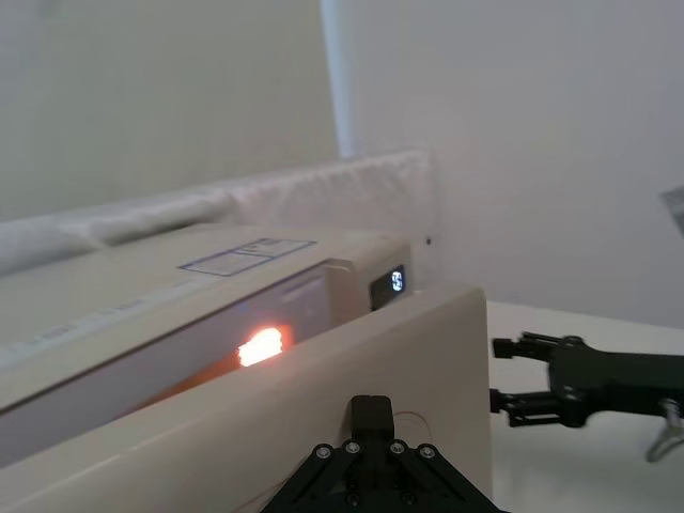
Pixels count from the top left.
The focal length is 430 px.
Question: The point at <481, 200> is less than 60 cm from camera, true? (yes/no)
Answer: No

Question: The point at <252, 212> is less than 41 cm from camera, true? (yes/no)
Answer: No

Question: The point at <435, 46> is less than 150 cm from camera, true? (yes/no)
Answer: Yes

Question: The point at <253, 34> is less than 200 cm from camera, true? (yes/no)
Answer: Yes

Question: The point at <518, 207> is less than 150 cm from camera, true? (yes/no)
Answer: Yes

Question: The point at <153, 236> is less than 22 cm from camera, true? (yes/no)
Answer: No

